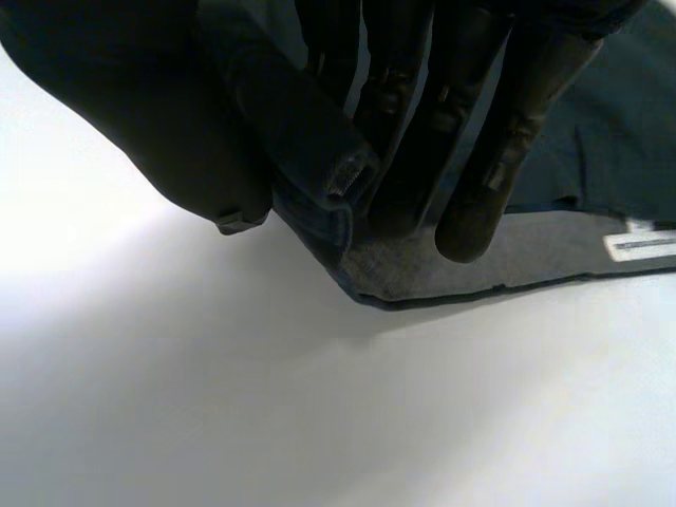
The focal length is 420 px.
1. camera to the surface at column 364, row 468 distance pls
0.179 m
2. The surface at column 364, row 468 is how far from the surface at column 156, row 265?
0.133 m
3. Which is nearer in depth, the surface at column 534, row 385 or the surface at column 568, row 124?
the surface at column 534, row 385
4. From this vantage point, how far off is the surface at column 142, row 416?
0.173 m
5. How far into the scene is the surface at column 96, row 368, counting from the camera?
0.177 m
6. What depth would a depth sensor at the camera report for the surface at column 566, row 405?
0.203 m
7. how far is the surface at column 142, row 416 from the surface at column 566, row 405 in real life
0.197 m
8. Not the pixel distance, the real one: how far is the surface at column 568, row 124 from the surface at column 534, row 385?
0.174 m
